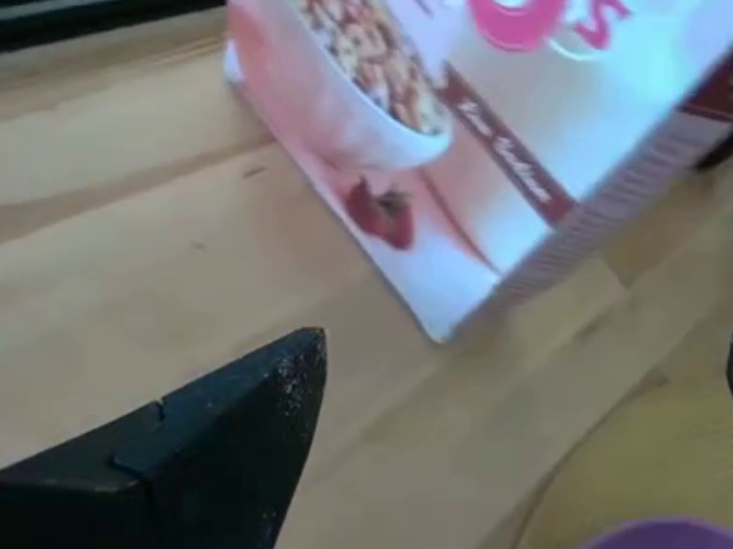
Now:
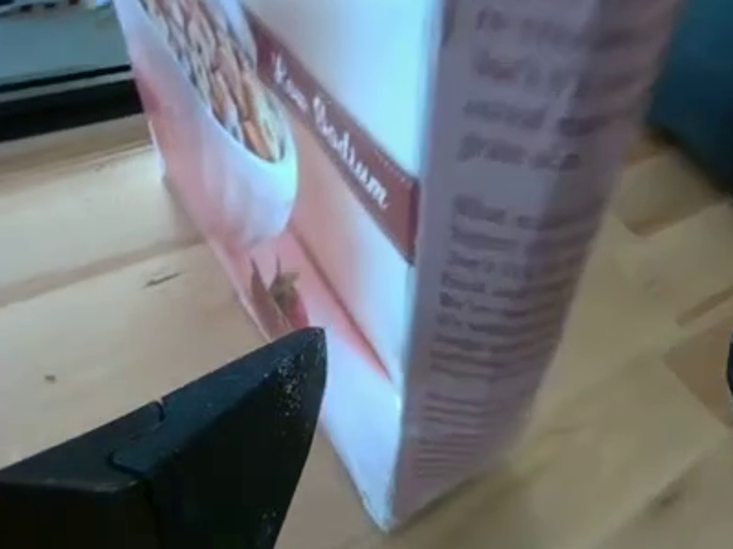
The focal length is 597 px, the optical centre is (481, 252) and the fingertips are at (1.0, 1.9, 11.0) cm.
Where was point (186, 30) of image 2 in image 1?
[343, 24]
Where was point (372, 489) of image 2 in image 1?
[437, 318]
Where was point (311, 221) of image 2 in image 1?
[444, 173]
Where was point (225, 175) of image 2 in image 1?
[347, 119]
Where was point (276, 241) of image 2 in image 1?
[396, 172]
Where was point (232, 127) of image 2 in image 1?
[375, 97]
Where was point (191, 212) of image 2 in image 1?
[270, 120]
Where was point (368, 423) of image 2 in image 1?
[453, 284]
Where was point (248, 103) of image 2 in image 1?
[408, 96]
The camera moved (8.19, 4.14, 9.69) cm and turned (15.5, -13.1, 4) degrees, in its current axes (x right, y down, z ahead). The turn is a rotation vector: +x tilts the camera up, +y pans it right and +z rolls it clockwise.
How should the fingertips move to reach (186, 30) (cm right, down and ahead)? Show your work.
Match in image 1: (343, 24)
Lens distortion: small
With the camera's turn undone = (343, 24) rotated by (-15.5, 13.1, -4) degrees = (478, 204)
Shift in x = 478 − 186 = 292 px
Pixels from centre = 478 − 481 = -3 px
Depth = (focal length × move right − pixels from centre × move ahead) / shift = (597 × 8.19 − (-3) × 9.69) / 292 = (4889.43 − (-29.07)) / 292 = 4918.5 / 292 = 16.8 cm
Right of the camera = (x − centre x) × depth / focal length = (186 − 481) × 16.8 / 597 = -8.3 cm
Down from the camera = (y − centre y) × depth / focal length = (30 − 252) × 16.8 / 597 = -6.2 cm
From the fingertips = (right, down, depth) − fingertips = (-8.3, -6.2, 16.8) − (1.0, 1.9, 11.0) = (-9.3, -8.1, 5.8) cm
Between the fingers? no
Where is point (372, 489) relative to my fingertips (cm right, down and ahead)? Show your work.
Match in image 1: (437, 318)
Lens distortion: small
With the camera's turn undone = (437, 318) rotated by (-15.5, 13.1, -4) degrees = (588, 491)
Shift in x = 588 − 372 = 216 px
Pixels from centre = 588 − 481 = 107 px
Depth = (focal length × move right − pixels from centre × move ahead) / shift = (597 × 8.19 − 107 × 9.69) / 216 = (4889.43 − 1036.83) / 216 = 3852.6 / 216 = 17.8 cm
Right of the camera = (x − centre x) × depth / focal length = (372 − 481) × 17.8 / 597 = -3.2 cm
Down from the camera = (y − centre y) × depth / focal length = (489 − 252) × 17.8 / 597 = 7.1 cm
From the fingertips = (right, down, depth) − fingertips = (-3.2, 7.1, 17.8) − (1.0, 1.9, 11.0) = (-4.2, 5.2, 6.8) cm
Between the fingers? no
